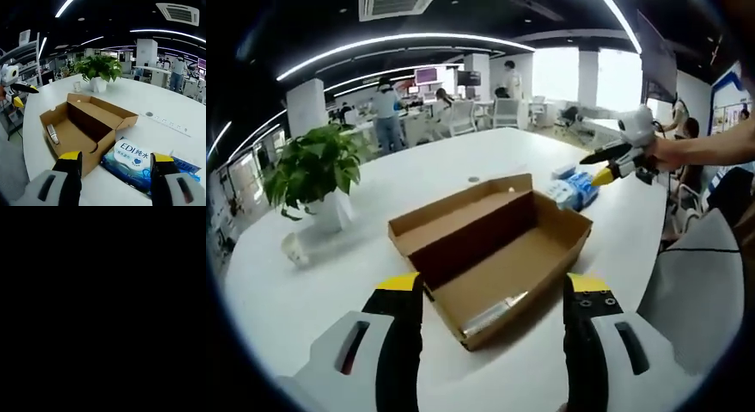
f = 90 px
(1) Can you tell if the tissue pack at (135, 165) is closer to the camera than the open box at (83, 124)?
Solution: Yes.
(2) Work out how far the open box at (83, 124) is from the tissue pack at (135, 165).
Solution: Around 9.7 inches, point to point.
(3) Please determine whether the point at (168, 147) is closer to the camera than the point at (152, 99).
Solution: Yes.
(4) Need depth of the point at (94, 118) from the camera.
Solution: Approximately 11.1 inches.
(5) Along the viewing direction, how far away is the point at (181, 110)?
Solution: It's roughly 16.2 inches from the lens.
(6) what is distance between the point at (144, 38) and the point at (57, 55)
Solution: Around 232.5 inches.
